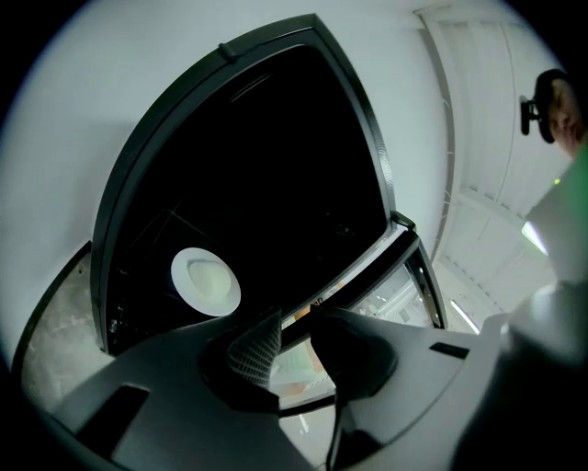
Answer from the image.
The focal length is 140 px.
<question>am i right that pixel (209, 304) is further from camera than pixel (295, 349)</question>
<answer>No</answer>
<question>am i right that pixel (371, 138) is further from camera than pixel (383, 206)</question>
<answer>No</answer>
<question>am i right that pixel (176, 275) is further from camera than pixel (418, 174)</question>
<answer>No</answer>
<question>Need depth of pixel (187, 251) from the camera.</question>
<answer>8.8 inches</answer>
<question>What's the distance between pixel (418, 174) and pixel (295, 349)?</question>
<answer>59.3 inches</answer>
